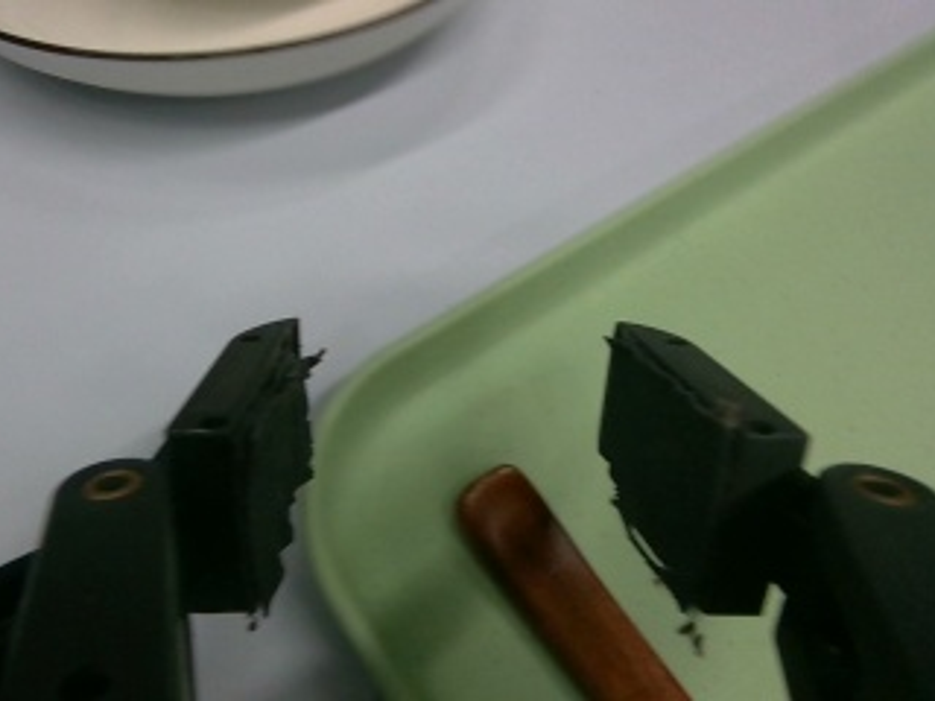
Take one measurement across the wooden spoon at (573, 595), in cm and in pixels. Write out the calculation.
Actual span ~ 1.5 cm
Endpoints: (531, 627), (597, 578)
Apparent span = sqrt((597 - 531)**2 + (627 - 578)**2) = 82 px
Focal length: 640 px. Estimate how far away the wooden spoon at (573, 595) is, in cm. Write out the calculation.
Depth = focal length * actual span / apparent span = 640 * 1.5 / 82 = 11.7 cm
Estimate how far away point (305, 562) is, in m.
0.119
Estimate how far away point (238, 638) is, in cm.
11.3
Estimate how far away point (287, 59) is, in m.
0.149
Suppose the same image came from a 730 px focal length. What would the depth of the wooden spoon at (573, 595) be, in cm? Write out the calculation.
Depth = focal length * actual span / apparent span = 730 * 1.5 / 82 = 13.4 cm
